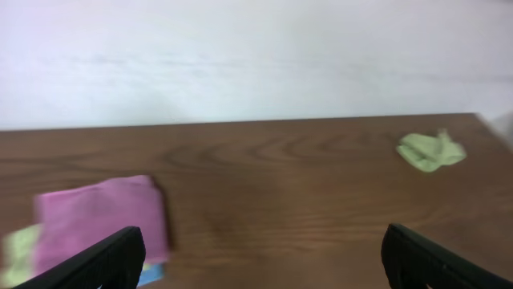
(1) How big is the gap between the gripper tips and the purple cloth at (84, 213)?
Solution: roughly 38 centimetres
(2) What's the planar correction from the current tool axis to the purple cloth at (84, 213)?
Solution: left 25 centimetres, down 18 centimetres
